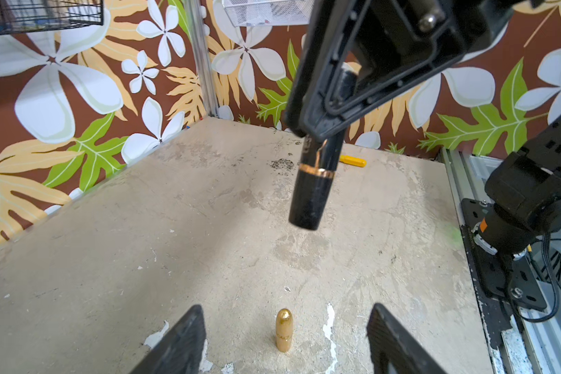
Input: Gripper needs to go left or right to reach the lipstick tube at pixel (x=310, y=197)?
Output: Hmm, right.
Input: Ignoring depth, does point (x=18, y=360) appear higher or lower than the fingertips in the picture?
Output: Point (x=18, y=360) is lower in the picture.
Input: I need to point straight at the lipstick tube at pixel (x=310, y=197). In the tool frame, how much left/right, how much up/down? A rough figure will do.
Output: It's 1cm right and 3cm up.
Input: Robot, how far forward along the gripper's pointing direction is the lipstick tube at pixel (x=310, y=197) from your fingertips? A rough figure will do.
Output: Around 4cm to go.
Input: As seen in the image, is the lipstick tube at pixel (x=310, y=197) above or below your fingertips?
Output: The lipstick tube at pixel (x=310, y=197) appears above the fingertips in the image.
